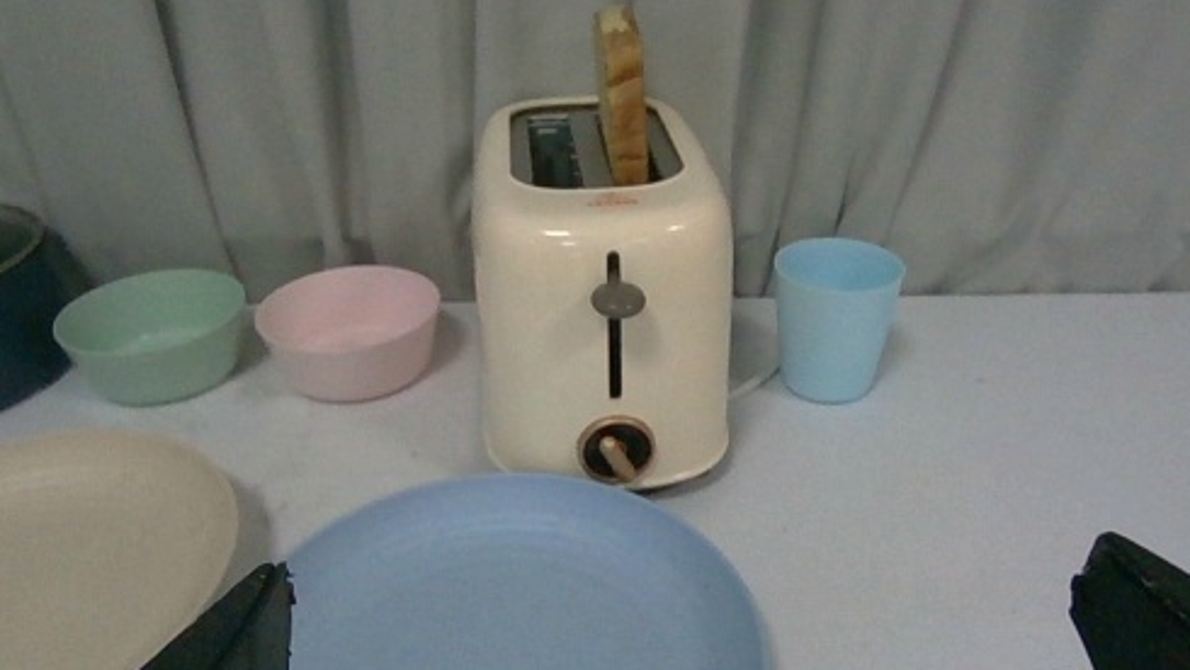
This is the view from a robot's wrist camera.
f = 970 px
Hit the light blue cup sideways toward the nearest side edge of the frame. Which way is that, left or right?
right

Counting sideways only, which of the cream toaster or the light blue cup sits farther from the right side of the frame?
the cream toaster

